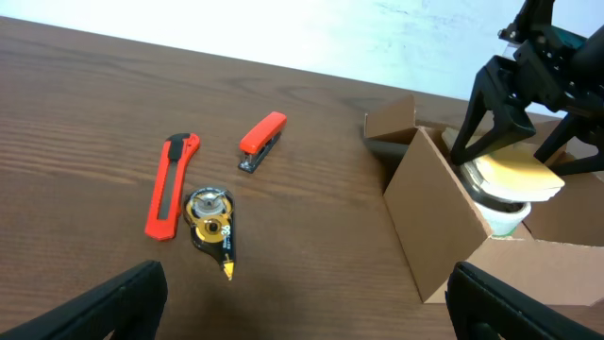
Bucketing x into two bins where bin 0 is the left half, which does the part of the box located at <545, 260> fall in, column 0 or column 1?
column 1

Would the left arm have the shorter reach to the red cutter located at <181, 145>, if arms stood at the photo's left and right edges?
yes

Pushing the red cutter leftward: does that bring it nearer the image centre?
no

